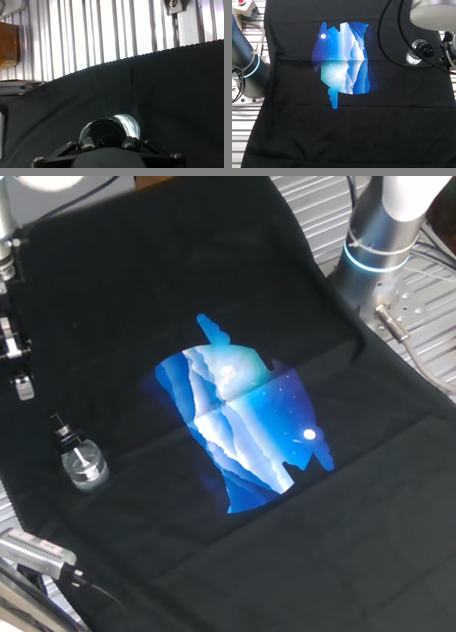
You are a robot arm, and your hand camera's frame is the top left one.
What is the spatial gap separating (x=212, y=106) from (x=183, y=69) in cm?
7.3

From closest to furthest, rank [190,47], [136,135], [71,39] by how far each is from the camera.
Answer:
[190,47] → [136,135] → [71,39]

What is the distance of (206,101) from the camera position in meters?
0.333

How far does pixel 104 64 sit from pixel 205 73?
0.646ft

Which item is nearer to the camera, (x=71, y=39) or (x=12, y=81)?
(x=71, y=39)

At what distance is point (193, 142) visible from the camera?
1.131ft

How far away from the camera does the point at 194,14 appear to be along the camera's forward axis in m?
0.345

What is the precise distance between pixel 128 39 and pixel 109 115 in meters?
0.159

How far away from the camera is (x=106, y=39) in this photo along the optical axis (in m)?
0.441

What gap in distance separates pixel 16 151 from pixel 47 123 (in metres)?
0.164

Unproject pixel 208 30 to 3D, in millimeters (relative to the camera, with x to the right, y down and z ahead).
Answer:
(152, -85, 334)

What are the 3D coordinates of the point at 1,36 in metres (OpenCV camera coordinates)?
(-0.300, -0.128, 0.571)

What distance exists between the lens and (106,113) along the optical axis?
43.9cm

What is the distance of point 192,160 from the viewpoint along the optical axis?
347 millimetres

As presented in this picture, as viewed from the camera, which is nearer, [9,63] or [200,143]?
[200,143]

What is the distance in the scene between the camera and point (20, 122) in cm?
60.2

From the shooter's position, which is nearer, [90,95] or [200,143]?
[200,143]

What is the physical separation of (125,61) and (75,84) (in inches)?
5.51

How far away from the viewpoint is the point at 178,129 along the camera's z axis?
0.358m

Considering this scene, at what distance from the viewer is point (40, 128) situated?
1.818 ft

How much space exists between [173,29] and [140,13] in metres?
0.074

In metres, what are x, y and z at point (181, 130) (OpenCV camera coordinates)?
(0.117, 0.078, 0.355)

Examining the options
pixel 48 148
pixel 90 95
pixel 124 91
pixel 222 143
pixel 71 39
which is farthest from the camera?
pixel 48 148
